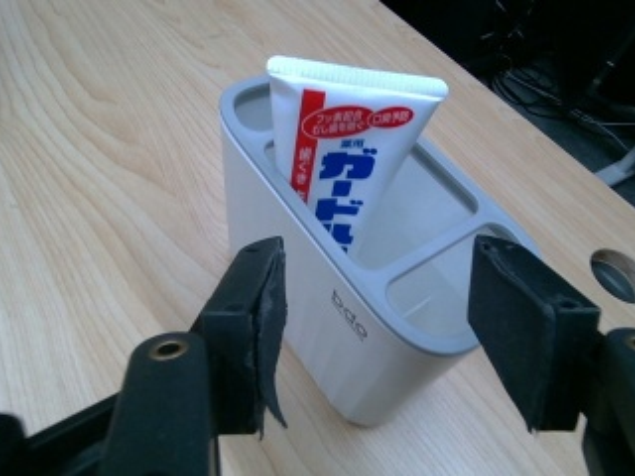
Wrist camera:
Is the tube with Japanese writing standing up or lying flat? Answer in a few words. Standing up, leaning slightly
Relative to the camera, is the grey three-compartment holder at (x=320, y=328) nearer than point (x=308, y=419)? Reply YES or NO. YES
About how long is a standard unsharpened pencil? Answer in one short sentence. A standard unsharpened pencil is about 19 centimetres long.
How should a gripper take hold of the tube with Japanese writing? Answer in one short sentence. Grip it gently near its flat top end and lift it straight up, without squeezing hard.
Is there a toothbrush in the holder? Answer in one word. No
